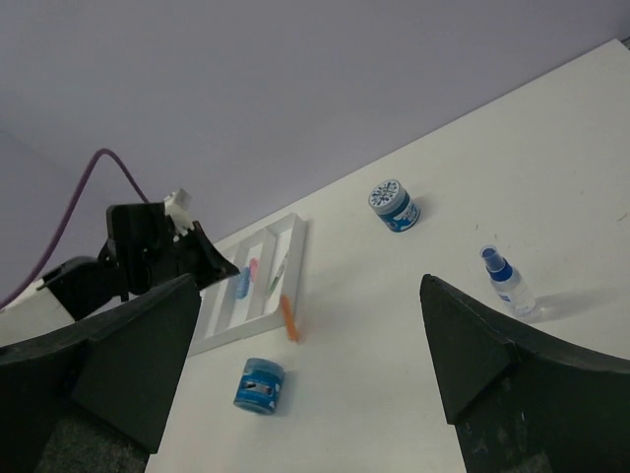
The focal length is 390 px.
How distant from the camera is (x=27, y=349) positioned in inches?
3.06

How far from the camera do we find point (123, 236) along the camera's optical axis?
0.479m

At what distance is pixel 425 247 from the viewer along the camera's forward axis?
626 millimetres

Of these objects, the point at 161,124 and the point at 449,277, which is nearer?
the point at 449,277

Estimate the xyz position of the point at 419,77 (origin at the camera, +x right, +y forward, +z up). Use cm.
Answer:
(18.2, 72.6, 29.5)

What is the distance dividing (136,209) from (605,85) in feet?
2.348

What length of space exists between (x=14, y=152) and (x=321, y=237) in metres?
0.761

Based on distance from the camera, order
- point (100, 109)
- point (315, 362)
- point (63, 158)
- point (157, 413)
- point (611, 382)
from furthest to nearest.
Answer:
point (63, 158), point (100, 109), point (315, 362), point (157, 413), point (611, 382)

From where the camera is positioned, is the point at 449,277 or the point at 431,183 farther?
the point at 431,183

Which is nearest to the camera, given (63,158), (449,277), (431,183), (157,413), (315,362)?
(157,413)

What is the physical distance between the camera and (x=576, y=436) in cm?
6.0

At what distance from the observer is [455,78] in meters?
0.722

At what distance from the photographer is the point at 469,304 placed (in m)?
0.108

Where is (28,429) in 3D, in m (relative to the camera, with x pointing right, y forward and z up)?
(-0.050, 0.065, -0.033)

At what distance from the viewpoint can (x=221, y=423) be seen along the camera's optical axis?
67.0 centimetres

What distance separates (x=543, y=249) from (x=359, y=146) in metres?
0.462

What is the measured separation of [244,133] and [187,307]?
0.767 meters

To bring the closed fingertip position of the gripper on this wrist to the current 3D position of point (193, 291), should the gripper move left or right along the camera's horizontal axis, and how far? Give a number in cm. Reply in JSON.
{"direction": "left", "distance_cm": 4.3}

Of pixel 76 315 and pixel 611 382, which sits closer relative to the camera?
pixel 611 382

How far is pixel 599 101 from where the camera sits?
58.4 cm

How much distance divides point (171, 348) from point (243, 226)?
3.197ft

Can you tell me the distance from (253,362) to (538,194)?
506 mm

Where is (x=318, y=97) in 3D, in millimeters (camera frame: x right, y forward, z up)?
(-10, 773, 274)

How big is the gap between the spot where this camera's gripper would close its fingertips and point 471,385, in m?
0.070

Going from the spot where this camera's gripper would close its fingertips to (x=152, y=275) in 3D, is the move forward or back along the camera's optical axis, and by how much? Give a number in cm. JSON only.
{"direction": "forward", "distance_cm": 34.7}

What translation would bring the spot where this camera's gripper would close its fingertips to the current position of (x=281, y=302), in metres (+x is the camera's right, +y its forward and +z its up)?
(-0.072, 0.562, -0.106)

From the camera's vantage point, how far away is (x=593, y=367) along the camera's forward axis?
0.204ft
